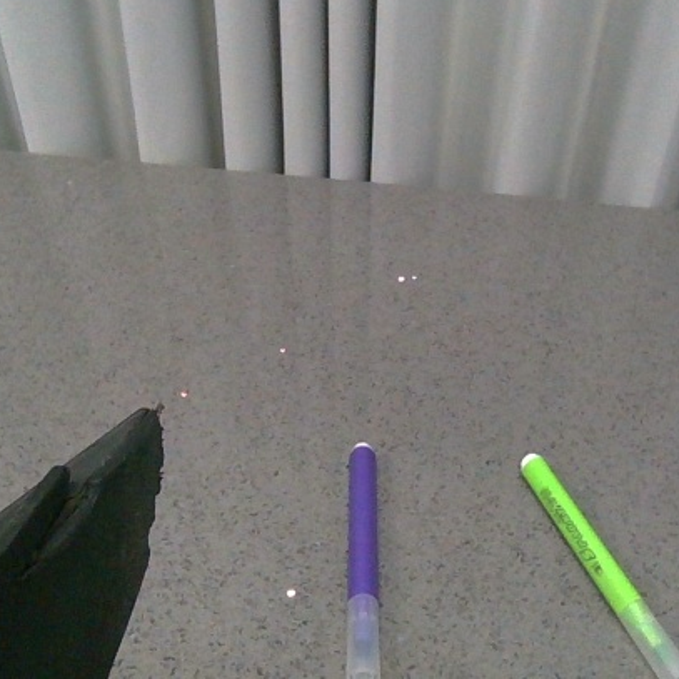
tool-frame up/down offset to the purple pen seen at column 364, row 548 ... Down: 208 millimeters.
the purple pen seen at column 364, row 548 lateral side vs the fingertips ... Left.
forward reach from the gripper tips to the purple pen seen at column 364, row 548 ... 144 millimeters.
